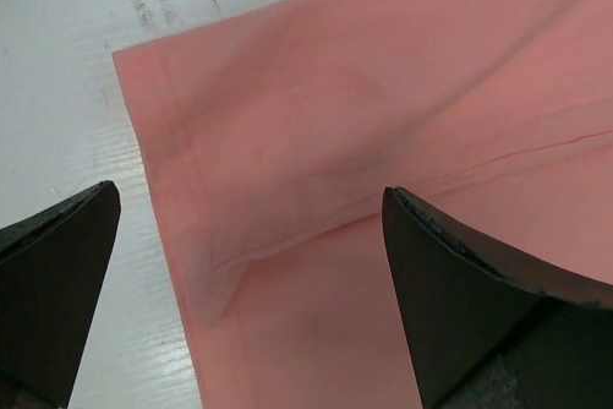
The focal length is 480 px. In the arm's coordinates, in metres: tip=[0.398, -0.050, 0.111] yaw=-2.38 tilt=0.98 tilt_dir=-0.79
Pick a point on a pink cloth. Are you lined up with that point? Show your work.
Pink cloth: at (482, 78)
Where the gripper would land if it went straight down: (260, 191)
Error right in the image ≈ 0.115 m
Error up in the image ≈ 0.060 m
Image right, in the arm's axes = (cos(yaw), sin(yaw)) = (cos(-2.38), sin(-2.38)) = (-0.724, -0.690)
Image up, in the arm's axes = (-sin(yaw), cos(yaw)) = (0.690, -0.724)
Move = error right * image right + error up * image up = 0.115 * (-0.724, -0.690) + 0.060 * (0.690, -0.724) = (-0.042, -0.123) m
Target = tip + move = (0.398, -0.050) + (-0.042, -0.123) = (0.356, -0.173) m
Length of the move = sqrt((-0.042)^2 + (-0.123)^2) = 0.130 m
Lined up (within 0.02 m)? 0.130 >= 0.02, so no
